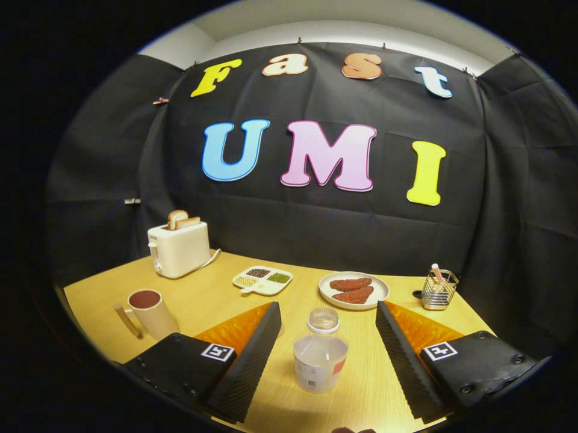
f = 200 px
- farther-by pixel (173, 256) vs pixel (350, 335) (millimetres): 204
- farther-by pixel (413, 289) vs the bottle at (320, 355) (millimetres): 322
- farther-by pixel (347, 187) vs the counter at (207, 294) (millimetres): 226
